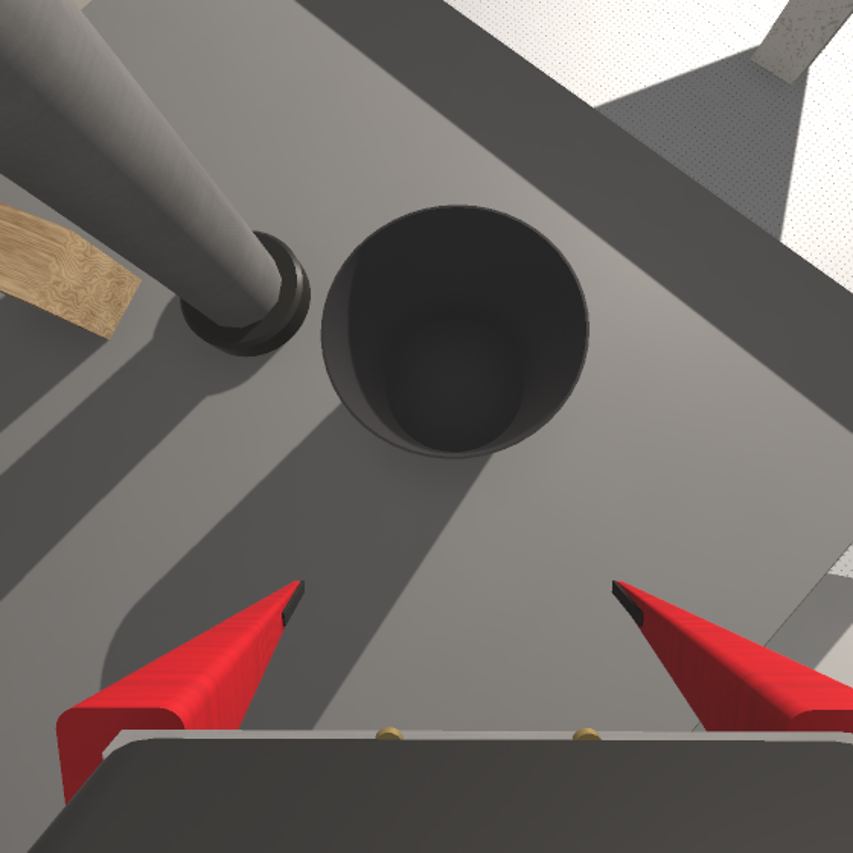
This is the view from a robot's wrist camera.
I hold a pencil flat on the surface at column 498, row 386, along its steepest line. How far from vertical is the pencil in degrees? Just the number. 90
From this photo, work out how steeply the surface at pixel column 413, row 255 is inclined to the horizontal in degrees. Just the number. 83
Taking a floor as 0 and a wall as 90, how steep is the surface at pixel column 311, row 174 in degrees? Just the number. 0
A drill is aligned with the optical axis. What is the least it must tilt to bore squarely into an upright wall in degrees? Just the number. 79
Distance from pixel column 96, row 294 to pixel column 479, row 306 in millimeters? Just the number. 266
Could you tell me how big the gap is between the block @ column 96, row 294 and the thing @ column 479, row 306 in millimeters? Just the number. 195
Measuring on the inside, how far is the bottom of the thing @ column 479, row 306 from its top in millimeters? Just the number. 103
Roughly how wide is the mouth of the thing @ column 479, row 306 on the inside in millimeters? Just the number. 121
